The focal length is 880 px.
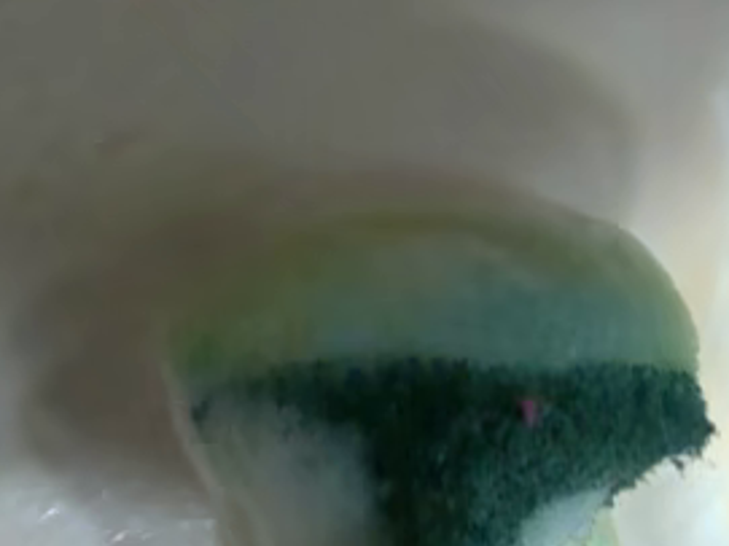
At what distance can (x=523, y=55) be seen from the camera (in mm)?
93

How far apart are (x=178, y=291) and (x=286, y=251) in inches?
0.45

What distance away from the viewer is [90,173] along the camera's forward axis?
0.278 ft

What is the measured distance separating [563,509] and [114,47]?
63mm

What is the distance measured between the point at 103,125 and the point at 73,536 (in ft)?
0.136

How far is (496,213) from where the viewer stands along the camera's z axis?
9.5 cm

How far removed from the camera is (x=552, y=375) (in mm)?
89

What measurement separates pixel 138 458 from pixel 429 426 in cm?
3.0

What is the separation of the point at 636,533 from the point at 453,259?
47 mm

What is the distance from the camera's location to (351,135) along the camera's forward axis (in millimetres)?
90

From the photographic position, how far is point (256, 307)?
0.294ft

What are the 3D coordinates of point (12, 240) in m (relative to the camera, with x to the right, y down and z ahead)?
(-0.032, -0.003, 0.084)

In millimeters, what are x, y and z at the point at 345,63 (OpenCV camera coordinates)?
(-2, -21, 88)

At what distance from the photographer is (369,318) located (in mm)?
88

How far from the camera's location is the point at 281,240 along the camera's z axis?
0.091 metres

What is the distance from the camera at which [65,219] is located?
8.5 cm

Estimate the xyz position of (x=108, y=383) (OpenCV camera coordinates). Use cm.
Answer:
(-2.5, 1.1, 8.9)
